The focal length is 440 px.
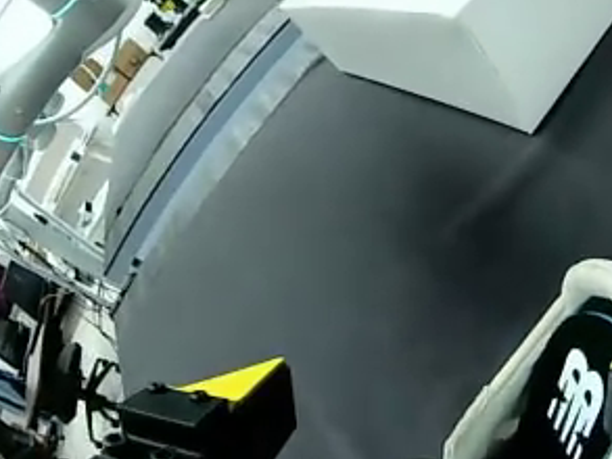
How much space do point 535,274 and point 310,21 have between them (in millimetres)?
412

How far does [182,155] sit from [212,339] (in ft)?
2.04

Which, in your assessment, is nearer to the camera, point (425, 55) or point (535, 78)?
point (535, 78)

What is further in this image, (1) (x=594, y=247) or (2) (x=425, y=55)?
(2) (x=425, y=55)

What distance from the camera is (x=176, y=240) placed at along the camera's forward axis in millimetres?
802

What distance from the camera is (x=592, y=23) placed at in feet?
0.99

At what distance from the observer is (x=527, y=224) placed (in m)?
0.30

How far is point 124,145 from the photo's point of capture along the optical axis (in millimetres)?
1832

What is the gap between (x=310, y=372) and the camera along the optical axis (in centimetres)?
40.2

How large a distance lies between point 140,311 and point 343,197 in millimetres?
524

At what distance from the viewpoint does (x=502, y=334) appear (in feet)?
0.91

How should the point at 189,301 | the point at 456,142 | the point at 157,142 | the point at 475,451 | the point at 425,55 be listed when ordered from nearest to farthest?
1. the point at 475,451
2. the point at 425,55
3. the point at 456,142
4. the point at 189,301
5. the point at 157,142

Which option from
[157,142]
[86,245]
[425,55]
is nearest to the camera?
[425,55]

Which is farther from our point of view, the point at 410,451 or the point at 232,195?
the point at 232,195

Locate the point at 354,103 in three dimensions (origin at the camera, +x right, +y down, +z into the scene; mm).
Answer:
(59, -166, 562)

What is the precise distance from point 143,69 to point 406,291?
4194 millimetres

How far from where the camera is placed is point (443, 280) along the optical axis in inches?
13.24

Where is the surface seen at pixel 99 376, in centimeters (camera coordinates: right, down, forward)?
(-159.1, 103.7, 285.0)

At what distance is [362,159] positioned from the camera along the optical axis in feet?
1.60

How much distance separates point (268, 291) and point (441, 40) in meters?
0.33

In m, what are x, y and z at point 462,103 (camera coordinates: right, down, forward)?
(0.146, -0.122, 0.389)

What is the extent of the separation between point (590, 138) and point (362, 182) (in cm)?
24.3

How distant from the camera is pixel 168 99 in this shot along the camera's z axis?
157.1 cm
